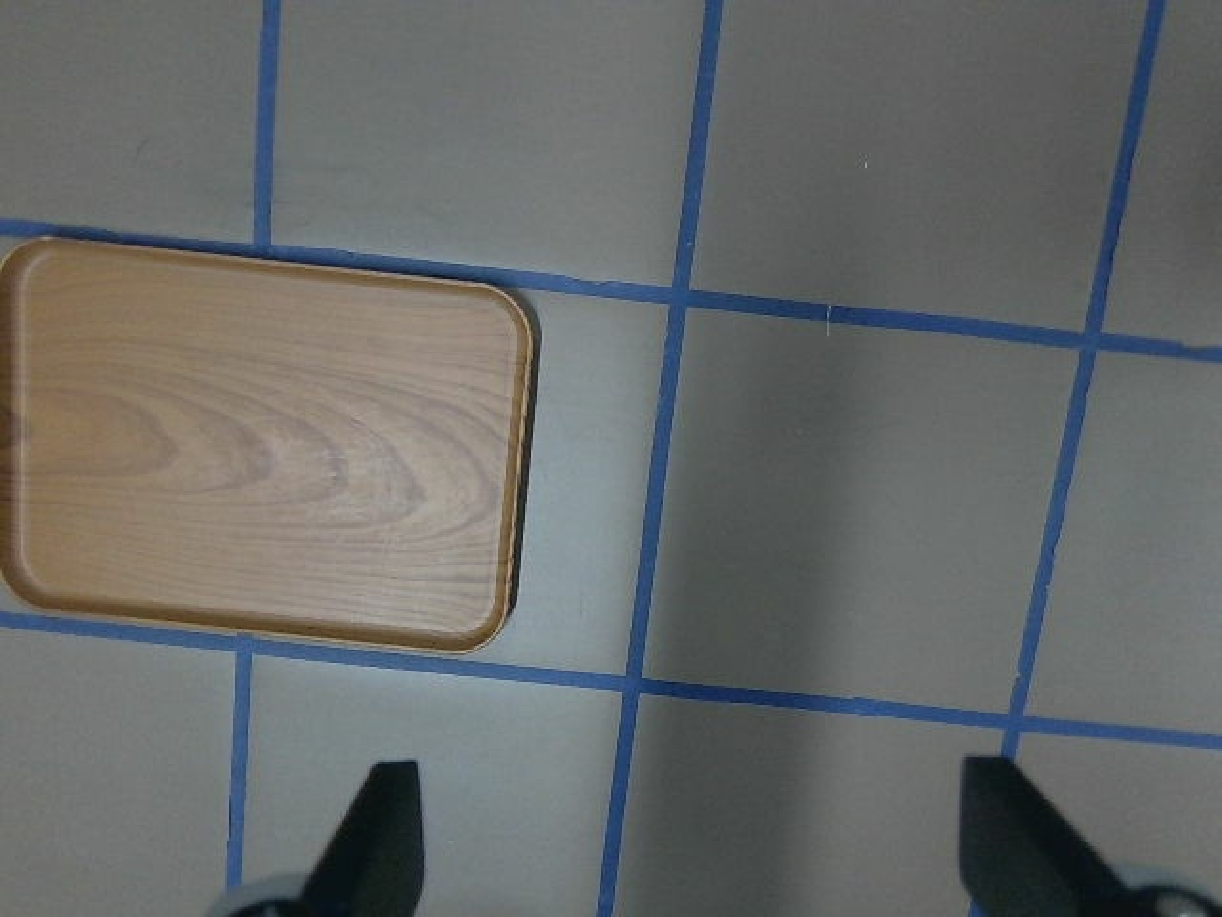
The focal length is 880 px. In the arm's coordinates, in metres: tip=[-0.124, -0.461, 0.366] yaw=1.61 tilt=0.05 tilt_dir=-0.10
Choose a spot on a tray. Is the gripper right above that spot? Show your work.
Tray: pixel (249, 444)
Spot straight below the gripper: (641, 459)
Offset right in the picture ≈ -0.233 m
Offset up in the picture ≈ 0.012 m
Picture right, in the arm's axes = (cos(yaw), sin(yaw)) = (cos(1.61), sin(1.61)) = (-0.039, 0.999)
Picture up, in the arm's axes = (-sin(yaw), cos(yaw)) = (-0.999, -0.039)
Move = offset right × picture right + offset up × picture up = -0.233 × (-0.039, 0.999) + 0.012 × (-0.999, -0.039) = (-0.003, -0.233) m
New position = tip + move = (-0.124, -0.461) + (-0.003, -0.233) = (-0.127, -0.694) m
Distance to move = √((-0.003)² + (-0.233)²) = 0.233 m
Lined up (within 0.02 m)? 0.233 ≥ 0.02, so no
